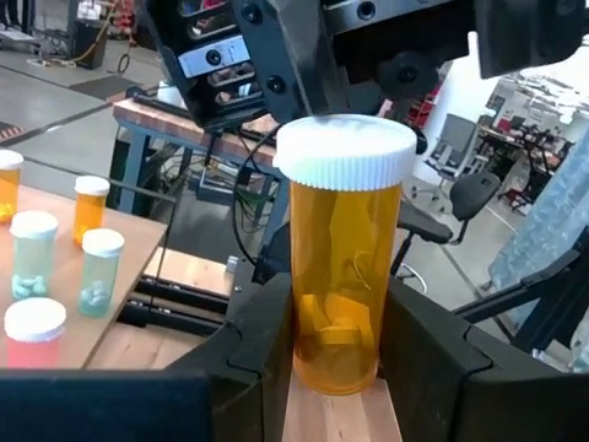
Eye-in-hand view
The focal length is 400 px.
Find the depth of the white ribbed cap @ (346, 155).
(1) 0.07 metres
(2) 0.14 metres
(1) 0.07 metres
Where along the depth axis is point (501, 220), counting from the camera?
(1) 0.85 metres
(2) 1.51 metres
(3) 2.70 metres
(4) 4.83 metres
(4) 4.83 metres
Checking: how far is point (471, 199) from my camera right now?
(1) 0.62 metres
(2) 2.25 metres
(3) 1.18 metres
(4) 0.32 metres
(2) 2.25 metres
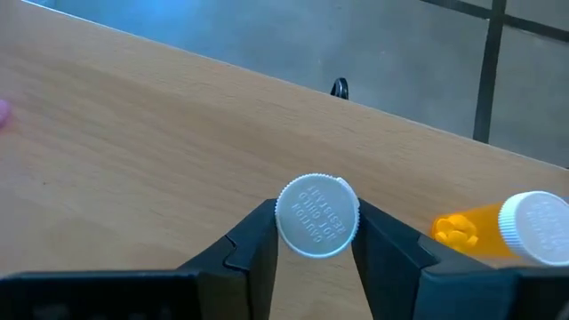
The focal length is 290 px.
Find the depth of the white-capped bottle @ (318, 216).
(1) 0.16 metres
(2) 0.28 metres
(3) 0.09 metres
(3) 0.09 metres
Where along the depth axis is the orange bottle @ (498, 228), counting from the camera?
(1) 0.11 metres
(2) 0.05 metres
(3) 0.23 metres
(1) 0.11 metres
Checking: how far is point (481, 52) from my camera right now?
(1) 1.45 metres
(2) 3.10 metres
(1) 1.45 metres
